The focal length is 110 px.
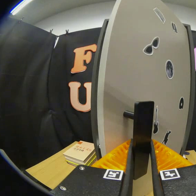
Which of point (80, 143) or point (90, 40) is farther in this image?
point (90, 40)

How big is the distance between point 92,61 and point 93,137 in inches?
29.40

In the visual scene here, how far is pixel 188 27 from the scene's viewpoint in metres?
0.27

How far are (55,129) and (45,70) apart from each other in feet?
2.20

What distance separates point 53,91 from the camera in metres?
1.09

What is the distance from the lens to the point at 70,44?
3.539ft

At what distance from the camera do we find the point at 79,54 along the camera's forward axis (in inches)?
39.79

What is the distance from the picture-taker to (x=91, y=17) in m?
1.08

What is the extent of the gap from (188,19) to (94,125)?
1589 mm

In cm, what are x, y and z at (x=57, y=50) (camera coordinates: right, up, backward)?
(-52.2, 57.7, -113.9)

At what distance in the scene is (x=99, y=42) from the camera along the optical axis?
1.315 ft

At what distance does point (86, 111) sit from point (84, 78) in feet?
1.01

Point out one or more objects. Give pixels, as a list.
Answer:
- wooden table [49, 170]
- cabinet door [138, 78]

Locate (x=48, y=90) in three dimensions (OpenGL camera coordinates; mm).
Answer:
(-523, 81, -1104)

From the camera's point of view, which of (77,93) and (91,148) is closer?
(91,148)

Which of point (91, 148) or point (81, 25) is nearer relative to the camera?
point (91, 148)

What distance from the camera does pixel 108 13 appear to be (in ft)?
3.31

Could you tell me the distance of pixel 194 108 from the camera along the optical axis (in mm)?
668
